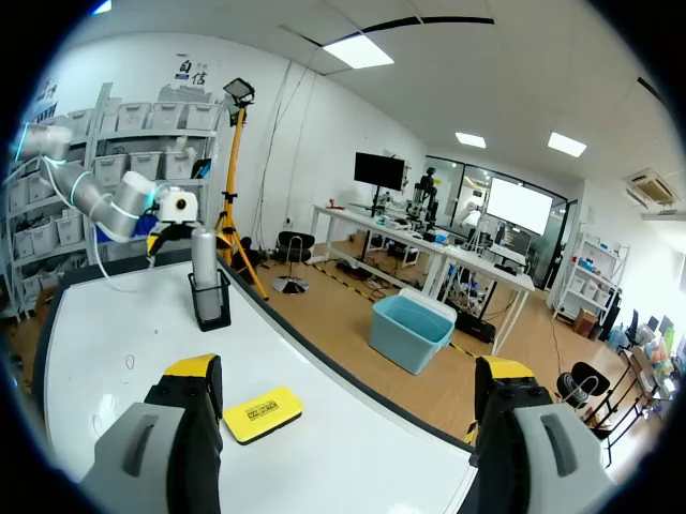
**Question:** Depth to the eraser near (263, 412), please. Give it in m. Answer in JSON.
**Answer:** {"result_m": 0.232}

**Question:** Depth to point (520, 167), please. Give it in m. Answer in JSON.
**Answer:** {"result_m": 3.957}

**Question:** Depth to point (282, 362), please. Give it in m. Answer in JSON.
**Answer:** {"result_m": 0.361}

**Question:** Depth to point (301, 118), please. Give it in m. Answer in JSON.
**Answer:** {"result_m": 2.535}

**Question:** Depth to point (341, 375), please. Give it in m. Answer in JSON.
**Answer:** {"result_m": 0.363}

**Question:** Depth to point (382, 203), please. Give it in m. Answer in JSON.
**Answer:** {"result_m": 3.408}

